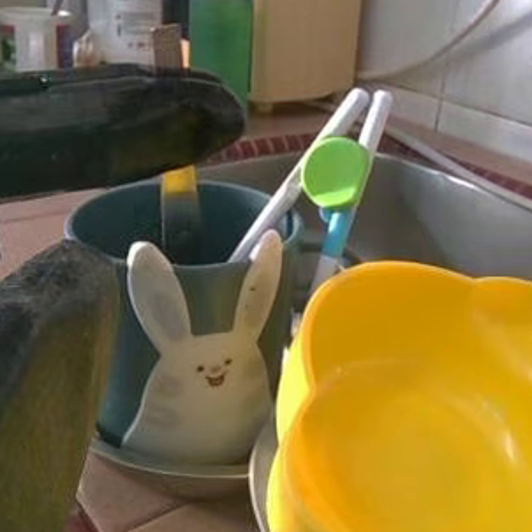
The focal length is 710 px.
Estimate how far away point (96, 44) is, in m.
0.963
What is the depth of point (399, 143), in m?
0.737
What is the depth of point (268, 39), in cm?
72.6
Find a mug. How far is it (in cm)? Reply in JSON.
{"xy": [34, 32], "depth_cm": 73.2}
